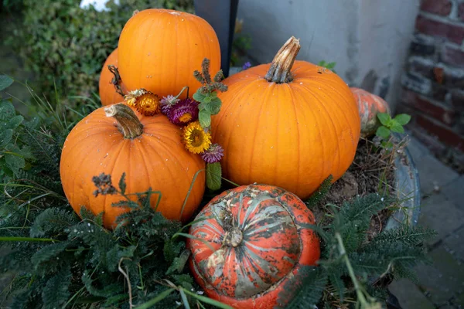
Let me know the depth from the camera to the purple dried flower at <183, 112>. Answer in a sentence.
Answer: The camera is separated from the purple dried flower at <183, 112> by 811 mm.
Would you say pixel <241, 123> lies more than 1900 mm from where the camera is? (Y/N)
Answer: N
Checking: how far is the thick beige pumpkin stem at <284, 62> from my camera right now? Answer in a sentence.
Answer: Relative to the camera, the thick beige pumpkin stem at <284, 62> sits at a depth of 859 mm.
